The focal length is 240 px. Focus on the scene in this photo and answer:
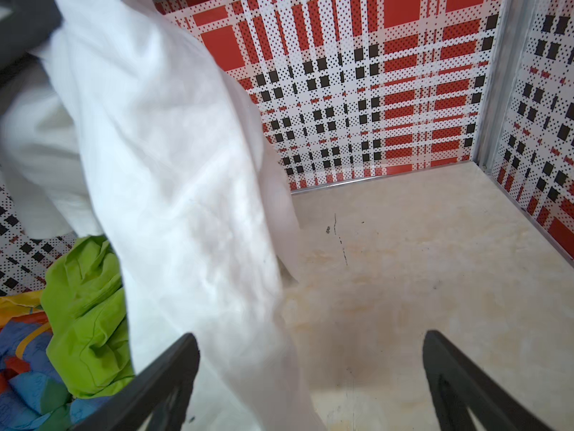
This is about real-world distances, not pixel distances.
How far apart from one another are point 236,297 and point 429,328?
1.099 feet

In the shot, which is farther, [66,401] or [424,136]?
[424,136]

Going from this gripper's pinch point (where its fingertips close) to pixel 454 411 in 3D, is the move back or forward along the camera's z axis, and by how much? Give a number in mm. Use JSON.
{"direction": "back", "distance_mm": 19}

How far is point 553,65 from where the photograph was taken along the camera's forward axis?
1.171ft

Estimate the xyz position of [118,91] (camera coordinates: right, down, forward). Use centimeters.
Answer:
(-7.4, -5.2, 11.5)

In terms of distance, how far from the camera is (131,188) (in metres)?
0.117

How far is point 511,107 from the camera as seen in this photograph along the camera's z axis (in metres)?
0.466

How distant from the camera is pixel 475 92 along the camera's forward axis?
0.497 m

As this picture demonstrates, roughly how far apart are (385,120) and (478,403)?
0.610 metres

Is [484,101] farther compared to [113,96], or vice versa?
[484,101]

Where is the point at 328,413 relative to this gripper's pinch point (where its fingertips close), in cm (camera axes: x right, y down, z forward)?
(4.4, 18.7, 21.3)

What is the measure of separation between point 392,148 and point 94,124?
0.631 m

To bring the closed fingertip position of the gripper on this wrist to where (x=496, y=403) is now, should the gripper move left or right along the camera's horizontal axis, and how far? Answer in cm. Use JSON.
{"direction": "right", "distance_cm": 4.5}

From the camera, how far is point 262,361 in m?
0.126

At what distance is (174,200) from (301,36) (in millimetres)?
501

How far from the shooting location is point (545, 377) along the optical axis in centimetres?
25.9

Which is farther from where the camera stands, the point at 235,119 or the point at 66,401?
the point at 66,401

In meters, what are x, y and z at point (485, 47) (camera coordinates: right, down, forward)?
(0.405, -0.321, 0.444)

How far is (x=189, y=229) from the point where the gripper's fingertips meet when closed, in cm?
7.4

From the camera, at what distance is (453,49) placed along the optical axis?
1.499 ft

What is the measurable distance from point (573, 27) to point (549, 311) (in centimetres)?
40.0

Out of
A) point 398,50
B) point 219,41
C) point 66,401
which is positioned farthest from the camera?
point 219,41

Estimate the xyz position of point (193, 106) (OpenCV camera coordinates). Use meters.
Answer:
(-0.047, -0.052, 0.129)

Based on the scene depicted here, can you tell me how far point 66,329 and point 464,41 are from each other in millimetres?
820

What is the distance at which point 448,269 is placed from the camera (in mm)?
387

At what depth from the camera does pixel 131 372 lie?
15.87 inches

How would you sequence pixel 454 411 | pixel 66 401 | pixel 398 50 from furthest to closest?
pixel 398 50
pixel 66 401
pixel 454 411
